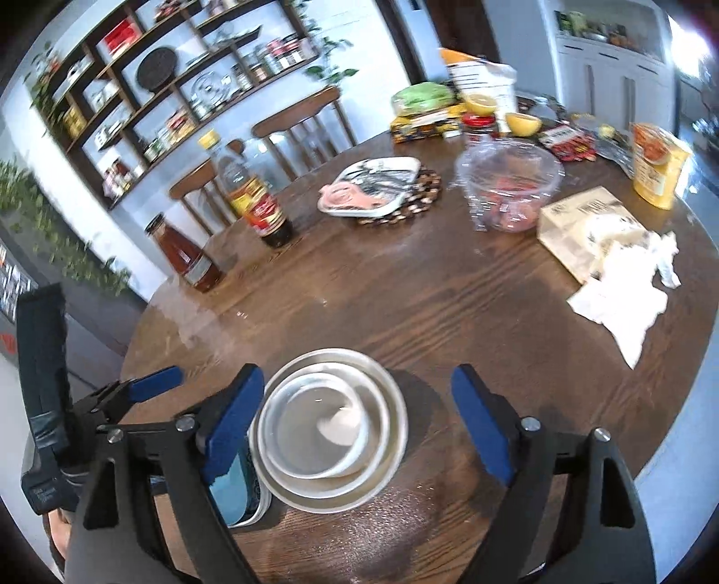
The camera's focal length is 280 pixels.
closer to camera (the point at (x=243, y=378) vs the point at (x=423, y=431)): The point at (x=243, y=378)
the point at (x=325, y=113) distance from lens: 112.7 cm
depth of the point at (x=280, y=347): 34.1 cm
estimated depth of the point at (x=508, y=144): 29.9 cm
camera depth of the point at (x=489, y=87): 37.0 cm
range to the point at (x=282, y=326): 36.1 cm
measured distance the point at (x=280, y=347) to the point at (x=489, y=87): 57.6 cm
